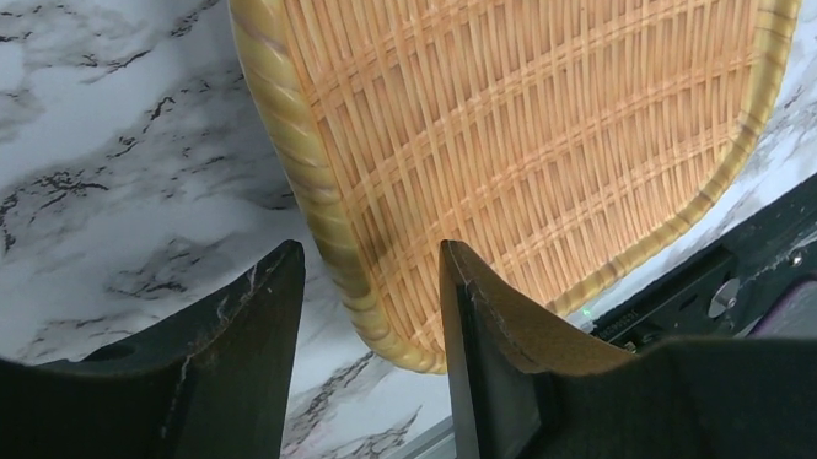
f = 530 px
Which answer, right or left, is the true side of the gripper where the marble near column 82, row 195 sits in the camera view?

left

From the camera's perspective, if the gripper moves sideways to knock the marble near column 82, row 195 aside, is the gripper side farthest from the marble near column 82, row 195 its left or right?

right

